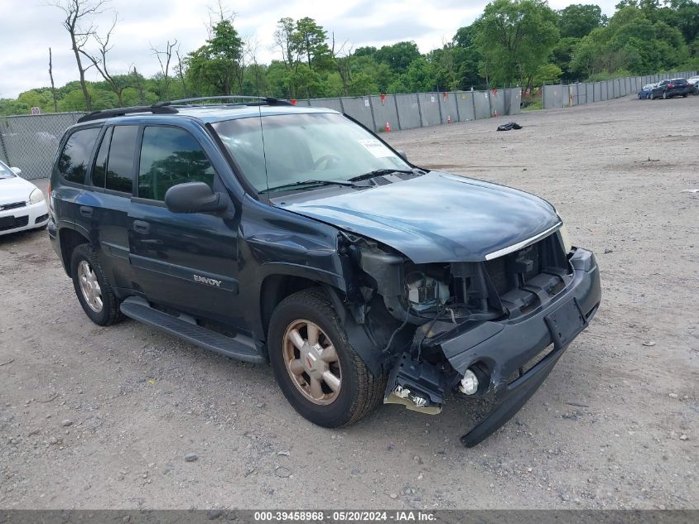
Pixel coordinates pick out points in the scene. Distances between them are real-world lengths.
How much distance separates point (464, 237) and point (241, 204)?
1.45m

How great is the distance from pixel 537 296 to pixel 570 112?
4150 cm

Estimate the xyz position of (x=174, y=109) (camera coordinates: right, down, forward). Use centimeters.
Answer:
(-137, -119, 470)

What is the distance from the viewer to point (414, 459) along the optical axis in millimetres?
3297

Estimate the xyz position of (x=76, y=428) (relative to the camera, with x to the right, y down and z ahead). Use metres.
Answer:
(-1.77, 1.08, 3.90)

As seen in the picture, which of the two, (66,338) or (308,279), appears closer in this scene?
(308,279)

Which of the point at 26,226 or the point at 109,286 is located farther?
the point at 26,226

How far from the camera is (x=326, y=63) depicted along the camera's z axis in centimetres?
4581

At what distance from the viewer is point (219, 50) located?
6.09 meters

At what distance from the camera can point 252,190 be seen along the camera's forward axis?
385 centimetres

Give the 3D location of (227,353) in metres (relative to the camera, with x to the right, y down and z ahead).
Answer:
(-0.81, 0.61, 4.01)

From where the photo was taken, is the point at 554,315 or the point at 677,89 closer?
the point at 554,315

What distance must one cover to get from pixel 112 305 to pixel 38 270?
3378 mm

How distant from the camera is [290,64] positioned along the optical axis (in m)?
7.86

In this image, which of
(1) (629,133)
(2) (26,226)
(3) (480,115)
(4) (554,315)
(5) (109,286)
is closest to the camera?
(4) (554,315)

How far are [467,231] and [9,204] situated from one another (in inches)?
354

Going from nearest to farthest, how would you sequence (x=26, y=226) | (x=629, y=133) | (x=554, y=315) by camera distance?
(x=554, y=315) < (x=26, y=226) < (x=629, y=133)

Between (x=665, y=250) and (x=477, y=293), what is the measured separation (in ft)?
13.9

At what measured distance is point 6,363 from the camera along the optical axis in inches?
198

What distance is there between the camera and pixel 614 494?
288 centimetres

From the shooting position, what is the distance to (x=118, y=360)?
193 inches

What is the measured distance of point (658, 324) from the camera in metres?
4.69

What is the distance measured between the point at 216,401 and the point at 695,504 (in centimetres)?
283
